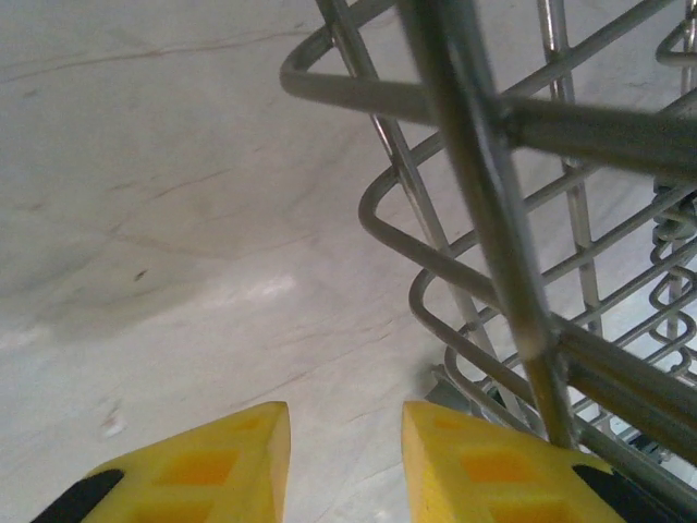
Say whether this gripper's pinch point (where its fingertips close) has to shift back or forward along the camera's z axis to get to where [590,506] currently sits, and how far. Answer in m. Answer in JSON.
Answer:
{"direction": "back", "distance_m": 0.039}

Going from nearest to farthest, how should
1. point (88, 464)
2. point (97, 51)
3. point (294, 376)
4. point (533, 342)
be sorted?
point (533, 342)
point (97, 51)
point (88, 464)
point (294, 376)

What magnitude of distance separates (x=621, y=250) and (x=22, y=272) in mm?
248

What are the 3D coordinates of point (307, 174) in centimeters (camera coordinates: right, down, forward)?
(-0.9, -2.3, 11.4)

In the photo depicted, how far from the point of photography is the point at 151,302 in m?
0.104

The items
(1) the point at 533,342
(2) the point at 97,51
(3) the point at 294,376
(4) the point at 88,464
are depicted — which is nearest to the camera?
(1) the point at 533,342

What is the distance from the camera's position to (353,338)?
146 millimetres

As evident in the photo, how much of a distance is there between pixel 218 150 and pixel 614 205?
0.611ft

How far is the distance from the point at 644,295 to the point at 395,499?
18.4 centimetres

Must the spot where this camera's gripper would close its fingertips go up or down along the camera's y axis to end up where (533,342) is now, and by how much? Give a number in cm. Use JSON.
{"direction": "up", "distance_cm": 2.5}

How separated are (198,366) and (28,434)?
4.1cm

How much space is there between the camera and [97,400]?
10.7 cm

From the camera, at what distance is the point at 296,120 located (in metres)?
0.106

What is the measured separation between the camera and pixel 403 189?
13.3 cm

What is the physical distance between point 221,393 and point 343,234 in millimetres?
59

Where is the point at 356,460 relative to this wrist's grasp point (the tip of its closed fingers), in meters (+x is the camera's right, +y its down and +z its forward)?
(0.005, 0.046, 0.082)

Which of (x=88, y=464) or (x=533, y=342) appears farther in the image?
(x=88, y=464)

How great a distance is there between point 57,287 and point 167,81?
0.050m

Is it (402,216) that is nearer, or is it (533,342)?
(533,342)

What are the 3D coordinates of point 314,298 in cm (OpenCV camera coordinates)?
(-0.9, 1.1, 13.1)

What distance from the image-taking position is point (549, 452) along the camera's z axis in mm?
67

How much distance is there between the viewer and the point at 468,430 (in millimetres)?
75

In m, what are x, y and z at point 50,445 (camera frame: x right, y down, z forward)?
(-0.072, 0.045, 0.105)

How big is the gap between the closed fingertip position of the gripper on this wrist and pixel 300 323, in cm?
4.5

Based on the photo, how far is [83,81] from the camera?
0.081 m

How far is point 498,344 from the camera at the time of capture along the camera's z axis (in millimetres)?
196

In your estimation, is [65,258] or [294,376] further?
[294,376]
